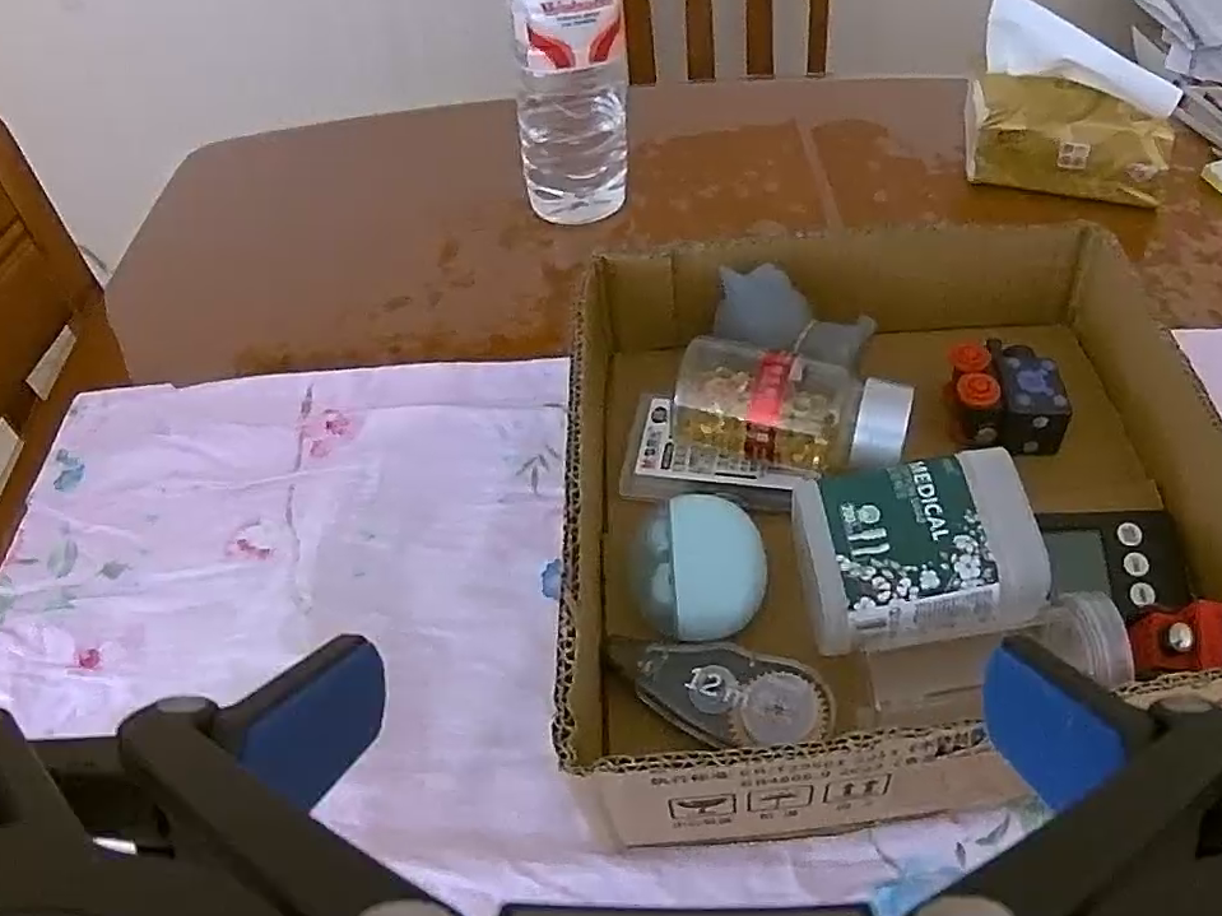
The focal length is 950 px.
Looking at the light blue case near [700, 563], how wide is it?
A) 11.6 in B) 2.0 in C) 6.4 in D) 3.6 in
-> B
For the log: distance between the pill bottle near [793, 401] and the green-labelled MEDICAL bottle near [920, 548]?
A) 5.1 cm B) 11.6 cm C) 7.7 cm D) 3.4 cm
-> C
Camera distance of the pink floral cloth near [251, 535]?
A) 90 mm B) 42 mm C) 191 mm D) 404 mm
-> D
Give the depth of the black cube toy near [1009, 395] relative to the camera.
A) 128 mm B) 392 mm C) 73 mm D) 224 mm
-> B
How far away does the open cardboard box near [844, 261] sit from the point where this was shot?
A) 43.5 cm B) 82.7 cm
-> A
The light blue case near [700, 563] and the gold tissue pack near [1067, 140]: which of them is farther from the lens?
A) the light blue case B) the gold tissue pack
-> B
